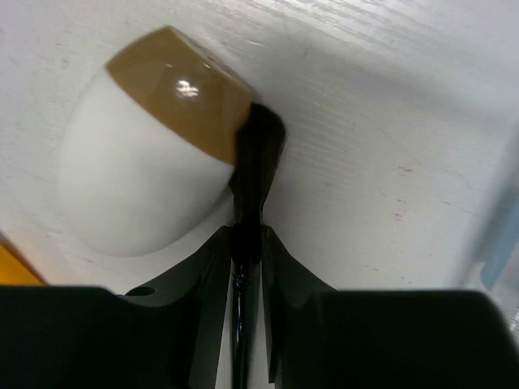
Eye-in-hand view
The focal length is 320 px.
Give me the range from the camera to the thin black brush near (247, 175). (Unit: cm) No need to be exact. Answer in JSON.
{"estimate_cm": 12}
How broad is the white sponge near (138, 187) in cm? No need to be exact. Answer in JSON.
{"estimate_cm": 6}
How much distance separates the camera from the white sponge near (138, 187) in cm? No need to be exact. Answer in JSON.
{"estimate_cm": 12}
